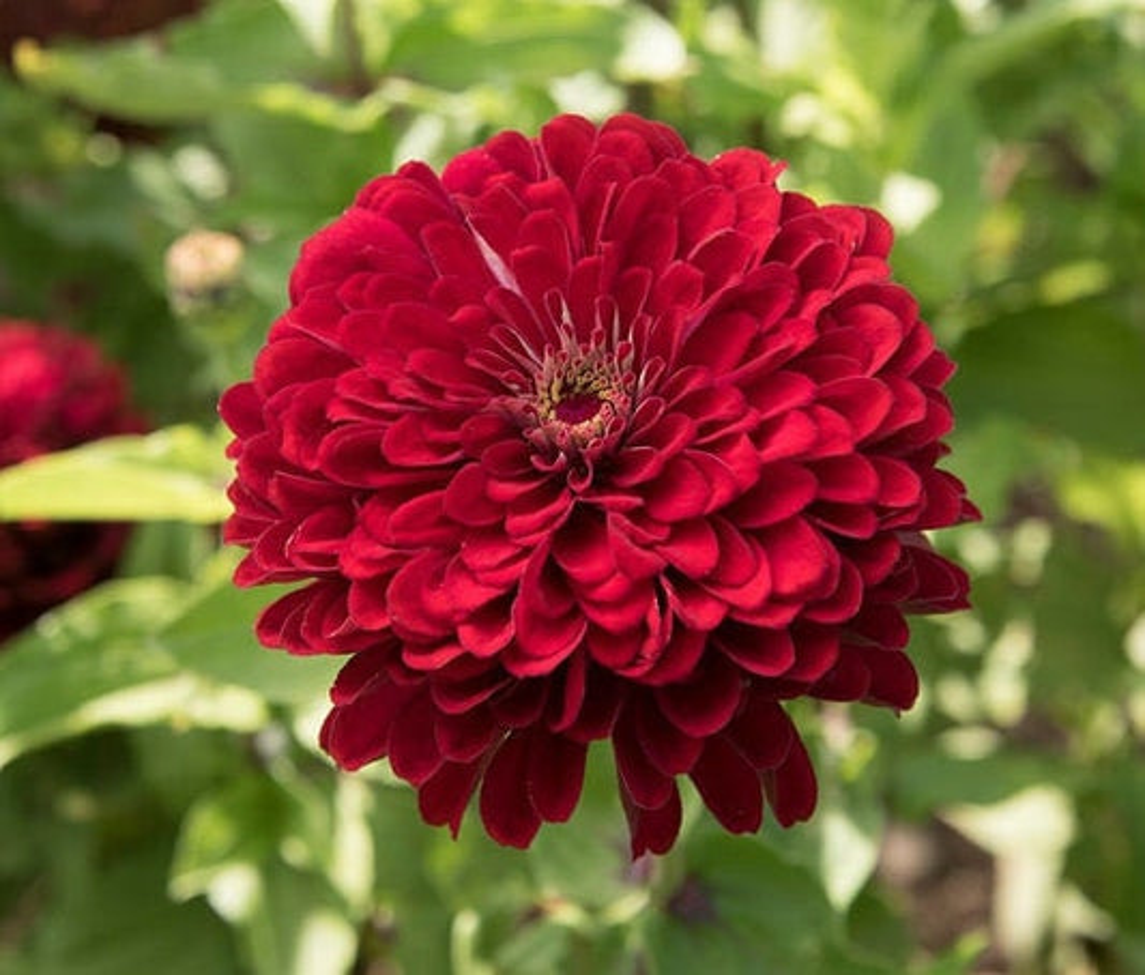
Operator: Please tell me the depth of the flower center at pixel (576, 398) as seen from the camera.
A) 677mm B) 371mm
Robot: B)
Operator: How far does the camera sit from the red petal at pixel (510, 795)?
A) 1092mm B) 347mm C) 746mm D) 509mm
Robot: B)
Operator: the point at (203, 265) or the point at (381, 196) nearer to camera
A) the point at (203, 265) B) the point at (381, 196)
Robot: B)
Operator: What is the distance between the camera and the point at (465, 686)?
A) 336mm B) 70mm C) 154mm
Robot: A)
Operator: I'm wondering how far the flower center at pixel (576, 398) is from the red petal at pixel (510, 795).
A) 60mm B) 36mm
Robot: A)
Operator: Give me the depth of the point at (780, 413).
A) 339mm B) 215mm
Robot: A)
